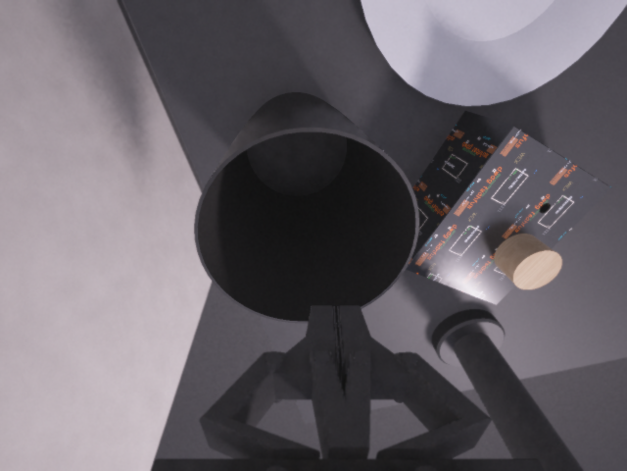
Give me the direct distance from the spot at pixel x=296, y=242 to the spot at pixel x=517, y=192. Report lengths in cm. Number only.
18
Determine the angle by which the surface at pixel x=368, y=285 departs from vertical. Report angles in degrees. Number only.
0
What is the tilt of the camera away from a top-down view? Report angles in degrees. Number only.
31
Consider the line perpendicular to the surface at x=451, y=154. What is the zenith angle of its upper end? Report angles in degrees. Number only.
90
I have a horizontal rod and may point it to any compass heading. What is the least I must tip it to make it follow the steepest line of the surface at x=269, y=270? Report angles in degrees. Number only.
90
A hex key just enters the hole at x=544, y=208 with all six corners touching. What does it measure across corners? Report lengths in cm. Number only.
1
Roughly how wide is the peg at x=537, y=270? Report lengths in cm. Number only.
4
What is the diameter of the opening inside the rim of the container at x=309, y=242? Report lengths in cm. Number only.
9
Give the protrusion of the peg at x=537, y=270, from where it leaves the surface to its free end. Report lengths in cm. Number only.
3
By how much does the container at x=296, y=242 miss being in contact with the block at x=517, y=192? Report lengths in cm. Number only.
7
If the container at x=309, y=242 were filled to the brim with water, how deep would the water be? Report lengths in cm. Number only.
16
